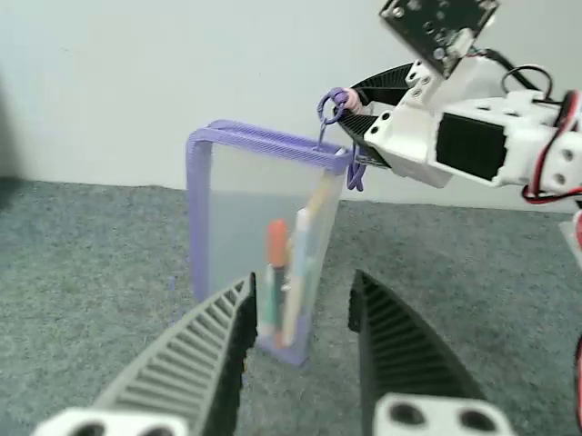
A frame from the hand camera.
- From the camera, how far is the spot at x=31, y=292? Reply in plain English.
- The spot at x=31, y=292 lies at roughly 418 mm from the camera.
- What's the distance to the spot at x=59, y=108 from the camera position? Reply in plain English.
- The distance between the camera and the spot at x=59, y=108 comes out to 497 mm.
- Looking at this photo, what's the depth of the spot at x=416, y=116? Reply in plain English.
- The camera is separated from the spot at x=416, y=116 by 240 mm.
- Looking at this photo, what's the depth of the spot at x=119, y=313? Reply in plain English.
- The spot at x=119, y=313 sits 417 mm from the camera.
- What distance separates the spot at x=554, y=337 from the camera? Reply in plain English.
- The distance between the lens and the spot at x=554, y=337 is 484 mm.
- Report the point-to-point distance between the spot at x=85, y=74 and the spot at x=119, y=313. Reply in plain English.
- The Euclidean distance from the spot at x=85, y=74 to the spot at x=119, y=313 measures 277 mm.
